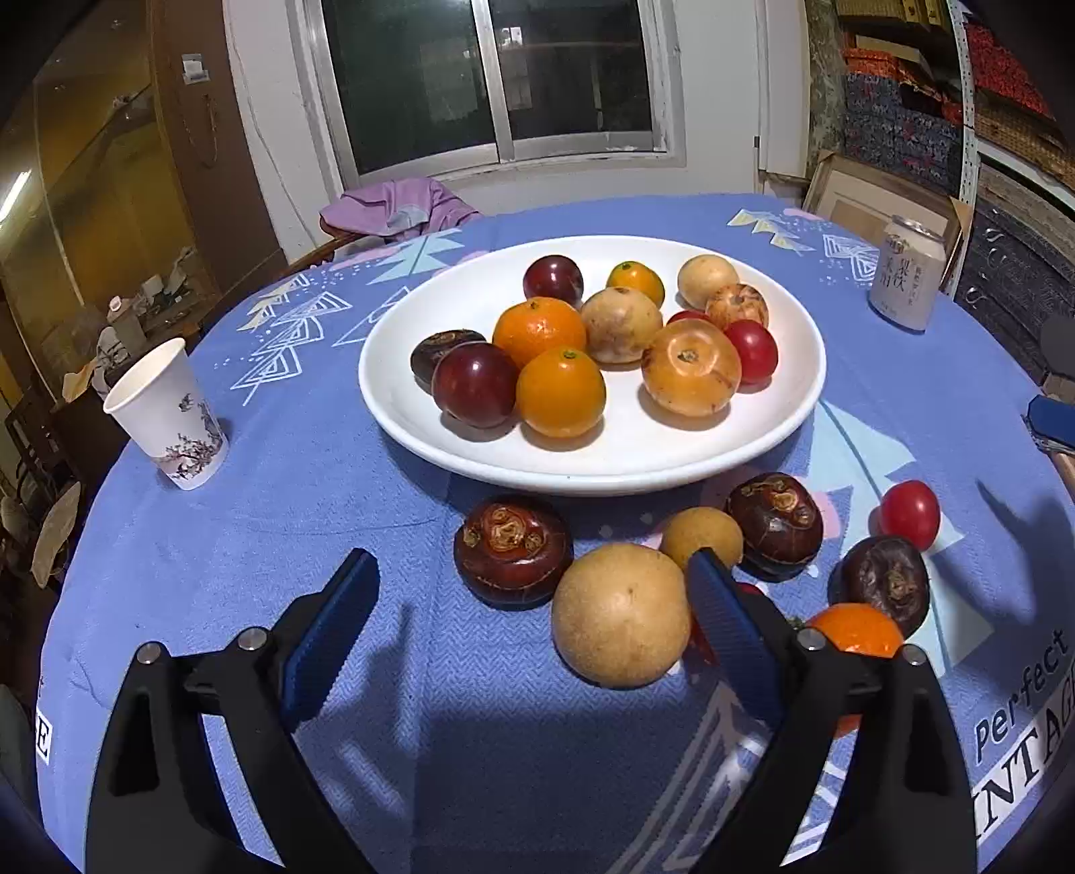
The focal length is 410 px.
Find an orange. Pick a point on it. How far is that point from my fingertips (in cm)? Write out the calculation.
Where the fingertips would meet: pixel (530, 551), depth ≈ 13.1 cm
Orange: pixel (562, 386), depth ≈ 15.9 cm
Ahead = object depth - fingertip depth = 15.9 - 13.1 = 2.8 cm
Right of the fingertips ≈ 1.2 cm
Down from the fingertips ≈ -5.7 cm
Total distance = sqrt(ahead^2 + right^2 + down^2) = sqrt(2.8^2 + 1.2^2 + (-5.7)^2) = 6.5 cm
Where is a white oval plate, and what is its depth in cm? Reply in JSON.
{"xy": [643, 450], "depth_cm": 17.2}
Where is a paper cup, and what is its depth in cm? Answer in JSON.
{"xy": [181, 429], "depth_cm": 18.5}
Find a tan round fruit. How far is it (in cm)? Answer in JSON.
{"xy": [621, 611], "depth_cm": 10.5}
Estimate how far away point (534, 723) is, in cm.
10.9
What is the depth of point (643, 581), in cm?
10.9
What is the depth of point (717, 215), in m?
0.43
